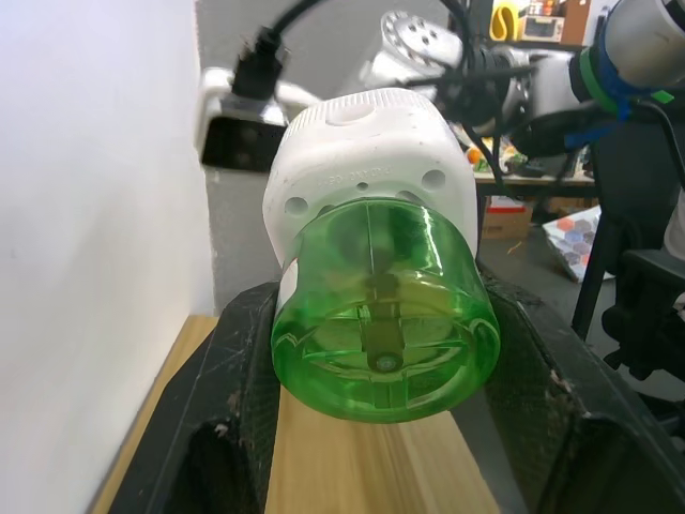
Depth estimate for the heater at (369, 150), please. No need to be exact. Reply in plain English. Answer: The heater at (369, 150) appears at a camera distance of 4in.
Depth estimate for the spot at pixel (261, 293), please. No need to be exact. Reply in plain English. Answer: The spot at pixel (261, 293) appears at a camera distance of 3in.
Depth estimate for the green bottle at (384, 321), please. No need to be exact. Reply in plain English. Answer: The green bottle at (384, 321) appears at a camera distance of 3in.
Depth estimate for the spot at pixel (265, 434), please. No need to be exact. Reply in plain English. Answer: The spot at pixel (265, 434) appears at a camera distance of 3in.
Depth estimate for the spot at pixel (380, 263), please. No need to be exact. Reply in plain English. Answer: The spot at pixel (380, 263) appears at a camera distance of 3in.
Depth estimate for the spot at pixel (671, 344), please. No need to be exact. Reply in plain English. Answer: The spot at pixel (671, 344) appears at a camera distance of 34in.
